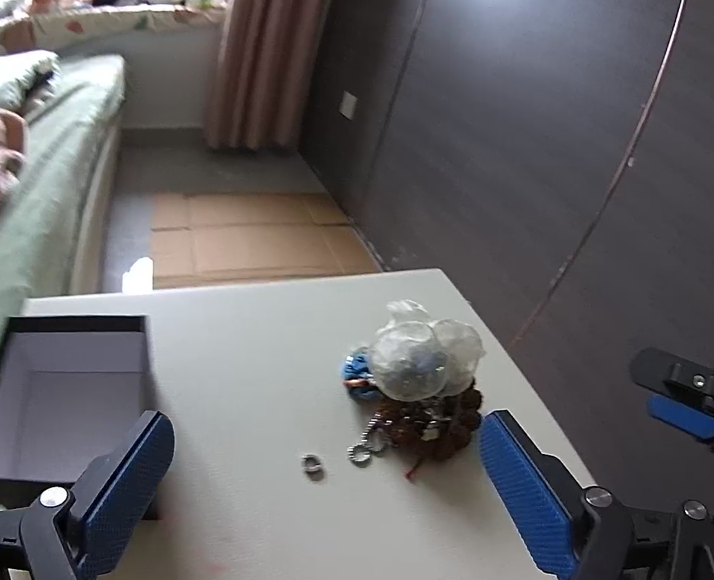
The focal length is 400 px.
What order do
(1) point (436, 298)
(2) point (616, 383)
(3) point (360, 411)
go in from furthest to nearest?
(2) point (616, 383), (1) point (436, 298), (3) point (360, 411)

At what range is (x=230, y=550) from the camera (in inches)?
7.14

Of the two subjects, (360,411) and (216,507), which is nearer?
(216,507)

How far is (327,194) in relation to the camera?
1.534 m

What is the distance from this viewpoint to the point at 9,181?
1.160 feet

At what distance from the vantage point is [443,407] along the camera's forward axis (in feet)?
0.946

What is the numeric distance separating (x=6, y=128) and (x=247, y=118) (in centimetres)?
120.2

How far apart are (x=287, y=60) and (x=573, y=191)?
1.291 metres

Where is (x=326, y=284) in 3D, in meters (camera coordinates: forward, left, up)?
(0.388, 0.030, 0.005)

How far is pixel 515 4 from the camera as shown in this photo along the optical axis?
0.645 metres

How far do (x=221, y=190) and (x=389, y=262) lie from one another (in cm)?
67.6

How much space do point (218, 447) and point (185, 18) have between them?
1.650m

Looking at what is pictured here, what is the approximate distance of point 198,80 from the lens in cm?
141.4

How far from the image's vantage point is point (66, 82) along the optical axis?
75.7 cm

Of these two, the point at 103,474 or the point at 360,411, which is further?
the point at 360,411

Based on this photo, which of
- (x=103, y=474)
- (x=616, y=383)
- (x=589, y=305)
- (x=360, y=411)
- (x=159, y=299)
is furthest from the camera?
(x=589, y=305)

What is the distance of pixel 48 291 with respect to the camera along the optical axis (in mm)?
344

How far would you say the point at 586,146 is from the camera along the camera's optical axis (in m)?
0.589

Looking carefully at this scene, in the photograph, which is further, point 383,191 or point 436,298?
point 383,191

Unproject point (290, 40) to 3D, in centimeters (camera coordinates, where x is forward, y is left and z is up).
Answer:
(136.1, 24.9, 102.1)

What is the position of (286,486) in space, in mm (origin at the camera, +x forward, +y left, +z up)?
(225, 43, -125)

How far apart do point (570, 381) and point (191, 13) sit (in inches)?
68.82

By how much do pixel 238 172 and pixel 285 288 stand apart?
1296 millimetres
